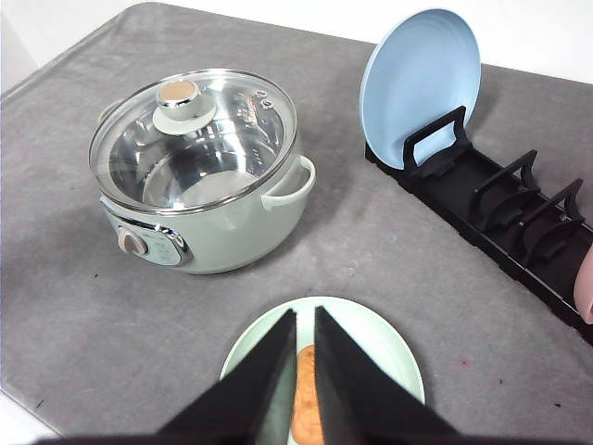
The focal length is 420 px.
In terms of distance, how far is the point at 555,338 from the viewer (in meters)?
0.440

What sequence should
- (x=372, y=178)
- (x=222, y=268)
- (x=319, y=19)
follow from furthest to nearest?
1. (x=319, y=19)
2. (x=372, y=178)
3. (x=222, y=268)

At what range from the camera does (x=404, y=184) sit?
1.895ft

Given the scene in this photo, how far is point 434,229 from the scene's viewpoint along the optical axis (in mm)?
537

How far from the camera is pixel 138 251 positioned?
461 millimetres

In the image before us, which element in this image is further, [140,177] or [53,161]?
[53,161]

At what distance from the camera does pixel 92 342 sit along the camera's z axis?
483mm

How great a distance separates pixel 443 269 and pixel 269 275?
0.210 metres

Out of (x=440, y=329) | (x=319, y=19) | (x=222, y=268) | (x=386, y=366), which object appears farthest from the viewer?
(x=319, y=19)

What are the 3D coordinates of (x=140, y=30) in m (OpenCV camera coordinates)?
(-0.359, -0.418, 0.921)

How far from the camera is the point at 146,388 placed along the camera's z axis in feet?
1.462

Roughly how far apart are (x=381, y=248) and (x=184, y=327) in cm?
25.4

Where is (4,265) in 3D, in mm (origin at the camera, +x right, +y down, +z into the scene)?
(-401, 59, 562)

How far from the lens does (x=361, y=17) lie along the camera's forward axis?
794mm

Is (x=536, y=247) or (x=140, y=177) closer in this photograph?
(x=536, y=247)

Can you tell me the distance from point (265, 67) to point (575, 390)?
685mm

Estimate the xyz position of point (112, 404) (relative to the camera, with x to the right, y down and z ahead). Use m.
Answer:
(-0.200, 0.191, 0.439)

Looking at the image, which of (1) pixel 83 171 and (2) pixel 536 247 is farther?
(1) pixel 83 171

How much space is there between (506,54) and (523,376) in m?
0.544

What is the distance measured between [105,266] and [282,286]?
236 mm

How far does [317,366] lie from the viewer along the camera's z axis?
11.0cm

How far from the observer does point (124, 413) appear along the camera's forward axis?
432 mm

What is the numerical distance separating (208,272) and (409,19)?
37.7 centimetres
